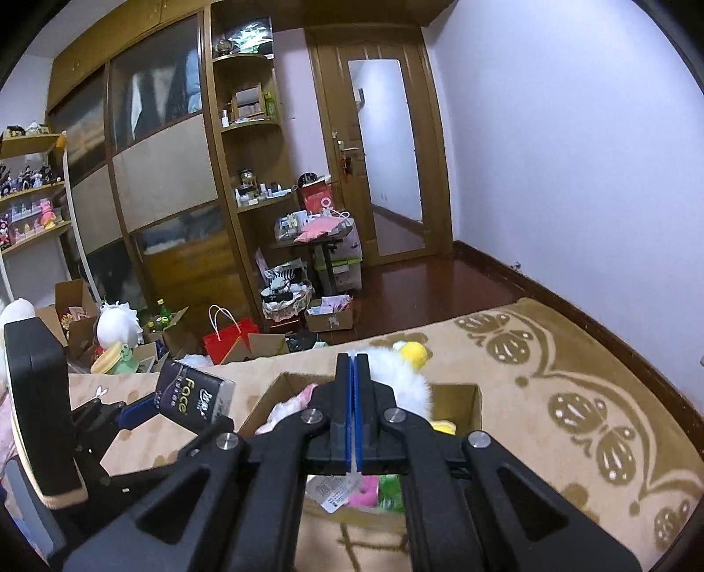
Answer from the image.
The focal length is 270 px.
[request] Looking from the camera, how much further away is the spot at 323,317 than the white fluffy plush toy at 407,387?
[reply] 123cm
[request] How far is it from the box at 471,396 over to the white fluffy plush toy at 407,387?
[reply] 18cm
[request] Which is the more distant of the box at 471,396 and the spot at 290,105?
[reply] the spot at 290,105
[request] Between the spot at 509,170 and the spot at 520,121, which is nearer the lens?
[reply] the spot at 520,121
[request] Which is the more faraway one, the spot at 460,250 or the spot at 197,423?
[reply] the spot at 460,250
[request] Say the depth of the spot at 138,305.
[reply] 141cm
